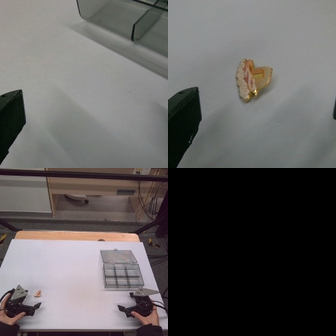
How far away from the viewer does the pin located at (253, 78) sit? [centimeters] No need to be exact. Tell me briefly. About 12 centimeters.
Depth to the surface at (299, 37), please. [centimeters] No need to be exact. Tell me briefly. Depth: 16 centimeters.
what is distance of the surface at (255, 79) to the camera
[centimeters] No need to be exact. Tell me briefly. Depth: 12 centimeters.
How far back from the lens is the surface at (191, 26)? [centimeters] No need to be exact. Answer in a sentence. The surface at (191, 26) sits about 17 centimeters away.
